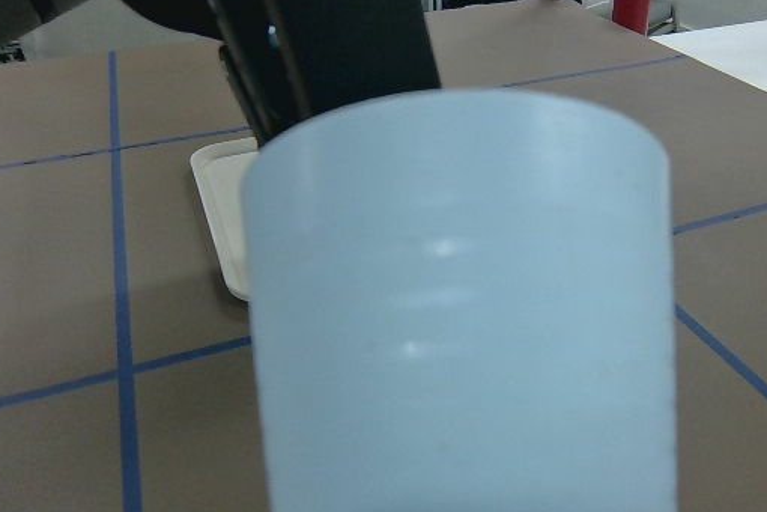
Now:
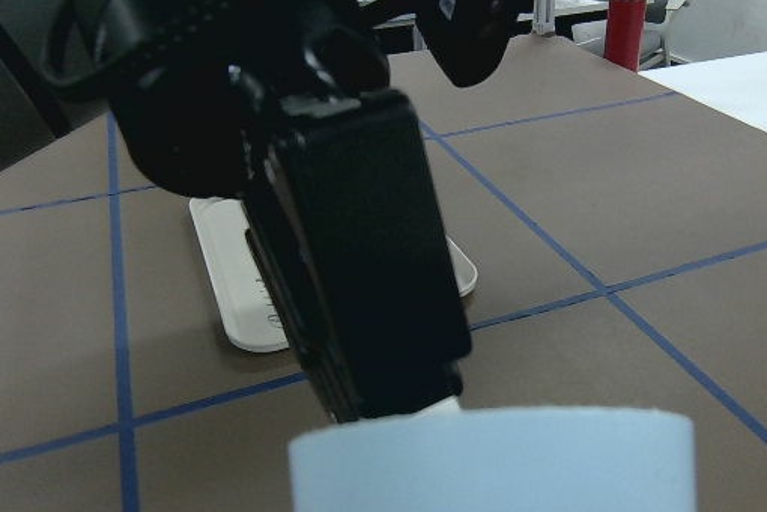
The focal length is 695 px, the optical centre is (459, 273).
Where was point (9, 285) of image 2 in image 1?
[10, 236]
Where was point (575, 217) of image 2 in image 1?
hidden
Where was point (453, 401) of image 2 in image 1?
moved
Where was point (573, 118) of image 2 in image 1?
[580, 79]
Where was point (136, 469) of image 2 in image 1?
[135, 413]
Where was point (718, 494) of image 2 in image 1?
[716, 445]
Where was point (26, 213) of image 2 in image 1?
[27, 166]
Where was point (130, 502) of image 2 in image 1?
[128, 445]
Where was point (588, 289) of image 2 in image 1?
hidden
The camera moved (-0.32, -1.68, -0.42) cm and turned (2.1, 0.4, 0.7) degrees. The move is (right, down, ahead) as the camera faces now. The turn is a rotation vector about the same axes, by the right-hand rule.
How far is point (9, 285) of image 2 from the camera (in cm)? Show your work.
Match in image 1: (10, 236)
Lens distortion: small
With the camera's turn undone = (10, 236) rotated by (-2.1, -0.4, -0.7) degrees = (3, 267)
Shift in y = 267 - 285 = -18 px
Pixels from centre = 267 - 273 = -6 px
Depth = (focal length · move down - pixels from centre · move ahead) / shift = (695 · (-1.68) - (-6) · (-0.42)) / (-18) = (-1167.6 - 2.52) / (-18) = -1170.12 / (-18) = 65.0 cm
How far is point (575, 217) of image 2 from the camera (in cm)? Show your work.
Match in image 1: hidden, so can't triangulate
Depth ≈ 73.7 cm
